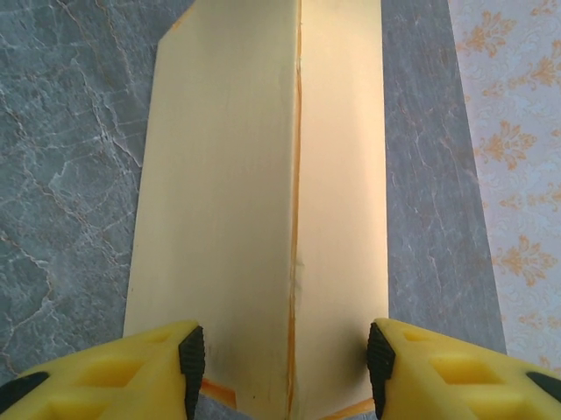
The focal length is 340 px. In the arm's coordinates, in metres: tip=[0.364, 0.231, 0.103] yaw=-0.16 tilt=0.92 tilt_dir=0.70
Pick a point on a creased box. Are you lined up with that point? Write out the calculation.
Creased box: pixel (228, 192)
Spot straight below the gripper: (285, 335)
Gap right in the picture ≈ -0.011 m
Gap up in the picture ≈ 0.041 m
Picture right, in the arm's axes = (cos(yaw), sin(yaw)) = (cos(-0.16), sin(-0.16)) = (0.987, -0.159)
Picture up, in the arm's axes = (-sin(yaw), cos(yaw)) = (0.159, 0.987)
Move = gap right × picture right + gap up × picture up = -0.011 × (0.987, -0.159) + 0.041 × (0.159, 0.987) = (-0.004, 0.042) m
New position = tip + move = (0.364, 0.231) + (-0.004, 0.042) = (0.360, 0.273) m
Distance to move = √((-0.004)² + 0.042²) = 0.042 m
Lined up (within 0.02 m)? 0.042 ≥ 0.02, so no
